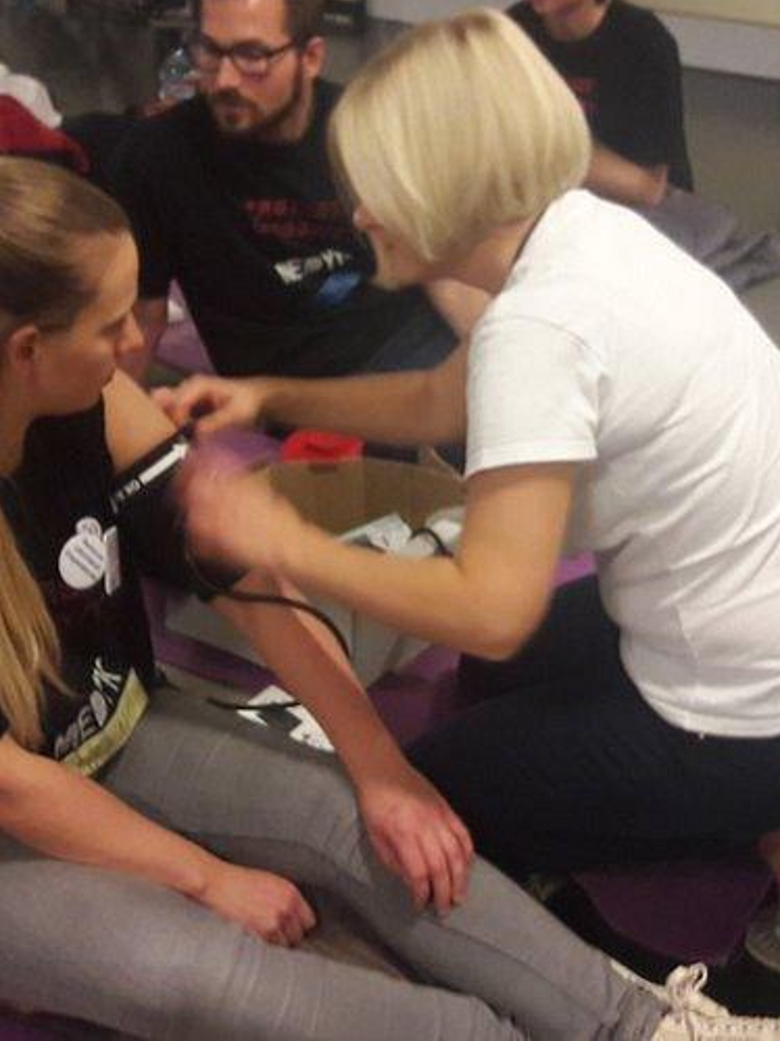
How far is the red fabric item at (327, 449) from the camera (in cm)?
187.7
